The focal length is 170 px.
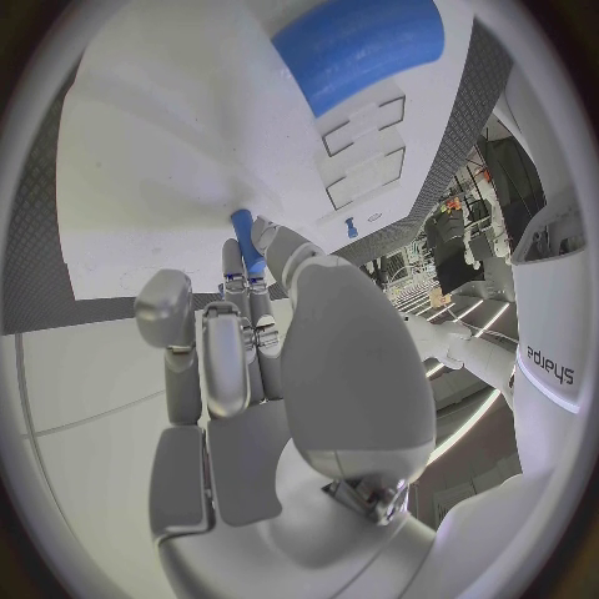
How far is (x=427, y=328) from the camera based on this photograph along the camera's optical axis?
0.359 metres

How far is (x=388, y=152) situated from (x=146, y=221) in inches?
7.52

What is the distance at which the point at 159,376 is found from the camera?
2.647ft

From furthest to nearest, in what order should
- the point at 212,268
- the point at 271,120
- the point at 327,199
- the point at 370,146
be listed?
the point at 212,268, the point at 327,199, the point at 370,146, the point at 271,120

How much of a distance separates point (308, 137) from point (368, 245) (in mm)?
381

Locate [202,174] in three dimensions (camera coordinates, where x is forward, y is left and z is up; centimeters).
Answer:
(8.8, 5.8, 6.4)

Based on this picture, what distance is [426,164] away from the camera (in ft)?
0.448

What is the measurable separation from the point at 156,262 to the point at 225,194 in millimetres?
108

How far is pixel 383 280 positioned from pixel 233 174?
79.2 cm

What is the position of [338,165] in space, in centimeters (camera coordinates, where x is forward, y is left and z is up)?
(11.1, -3.5, 8.2)

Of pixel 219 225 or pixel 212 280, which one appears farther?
pixel 212 280

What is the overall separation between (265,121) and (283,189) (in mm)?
59

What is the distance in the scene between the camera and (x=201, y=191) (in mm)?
100

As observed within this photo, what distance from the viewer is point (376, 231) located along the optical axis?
33.0 cm

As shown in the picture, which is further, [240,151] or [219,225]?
[219,225]

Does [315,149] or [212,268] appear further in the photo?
[212,268]

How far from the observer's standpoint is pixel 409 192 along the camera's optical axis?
195mm

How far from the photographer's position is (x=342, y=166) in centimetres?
11.2

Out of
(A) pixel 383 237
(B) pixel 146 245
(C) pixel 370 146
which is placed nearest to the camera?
(C) pixel 370 146

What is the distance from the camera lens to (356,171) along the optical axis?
116 millimetres

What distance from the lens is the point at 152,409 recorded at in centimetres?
75.1

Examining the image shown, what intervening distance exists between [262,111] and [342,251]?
1.135 feet

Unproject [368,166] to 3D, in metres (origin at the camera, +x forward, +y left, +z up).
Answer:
(0.112, -0.061, 0.085)
